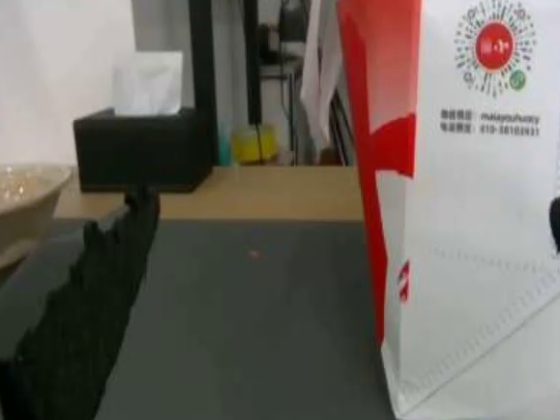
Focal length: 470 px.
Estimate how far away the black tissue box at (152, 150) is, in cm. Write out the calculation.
Physical size ≈ 22.4 cm
Edge pixels: (76, 150), (211, 150)
Size in pixels = 211 - 76 = 135 px
Distance = focal length × physical size / size in pixels = 470 × 22.4 / 135 = 78.0 cm
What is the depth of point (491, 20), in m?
0.284
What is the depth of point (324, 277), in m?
0.527
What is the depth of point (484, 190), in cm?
29.4
